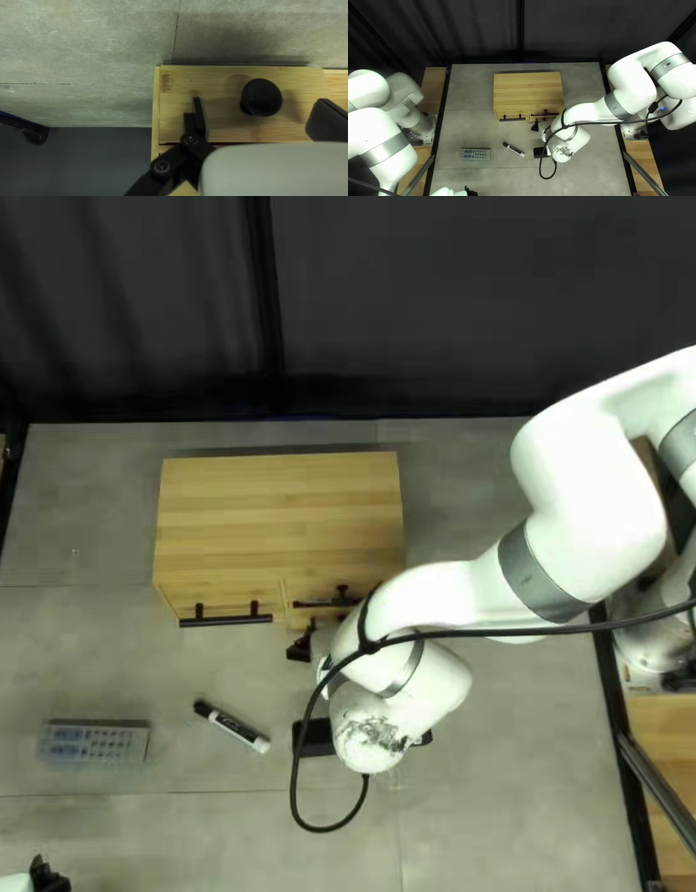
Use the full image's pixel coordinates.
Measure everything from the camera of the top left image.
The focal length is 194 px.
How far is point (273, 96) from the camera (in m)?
0.16
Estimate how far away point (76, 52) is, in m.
0.17
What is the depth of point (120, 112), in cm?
38.4
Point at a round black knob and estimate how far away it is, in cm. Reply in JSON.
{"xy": [262, 97], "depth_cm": 16.1}
